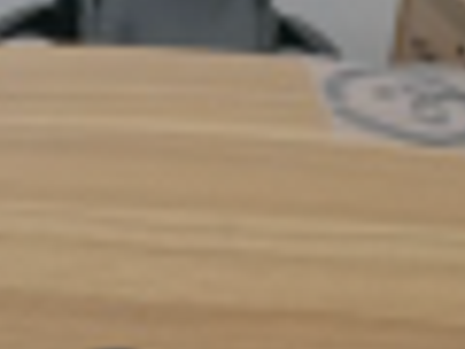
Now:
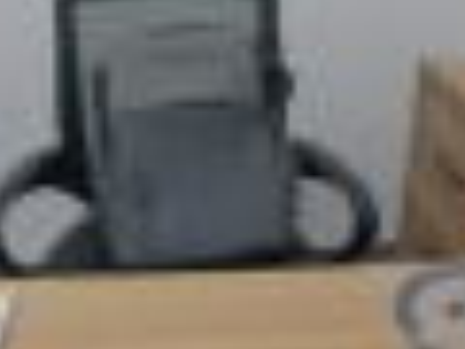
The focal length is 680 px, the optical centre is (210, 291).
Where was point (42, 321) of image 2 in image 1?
[0, 66]
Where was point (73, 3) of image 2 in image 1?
out of view
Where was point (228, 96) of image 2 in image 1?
out of view
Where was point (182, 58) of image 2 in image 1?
out of view
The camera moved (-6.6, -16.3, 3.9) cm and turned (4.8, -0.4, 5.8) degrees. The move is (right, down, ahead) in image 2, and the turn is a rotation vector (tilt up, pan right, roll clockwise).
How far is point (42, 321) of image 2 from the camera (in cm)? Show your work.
In image 1: (0, 66)
Lens distortion: too large to triangulate
Depth ≈ 55.9 cm
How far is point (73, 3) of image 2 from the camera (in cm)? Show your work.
In image 1: out of view, so can't triangulate
Depth ≈ 115.9 cm
